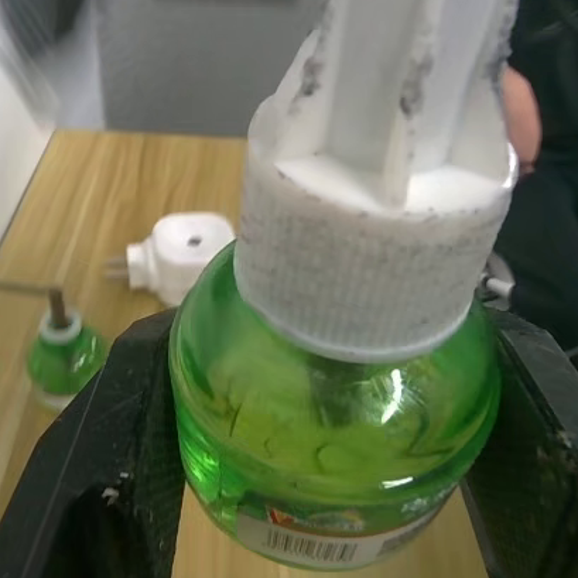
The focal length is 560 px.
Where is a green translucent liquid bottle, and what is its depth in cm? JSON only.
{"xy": [322, 461], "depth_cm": 6.1}
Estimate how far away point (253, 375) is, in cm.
6.1
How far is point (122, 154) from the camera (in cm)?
51.1
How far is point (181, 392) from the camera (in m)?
0.068
